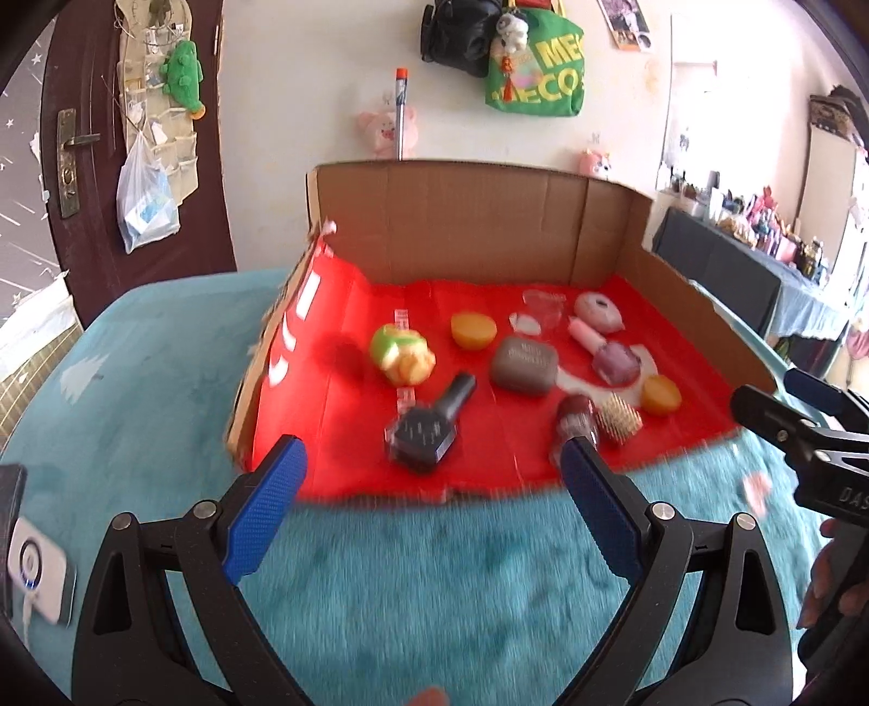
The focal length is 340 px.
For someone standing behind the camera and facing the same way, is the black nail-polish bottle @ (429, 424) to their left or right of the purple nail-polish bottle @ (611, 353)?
left

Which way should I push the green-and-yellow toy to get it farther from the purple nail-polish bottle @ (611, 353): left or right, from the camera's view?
left

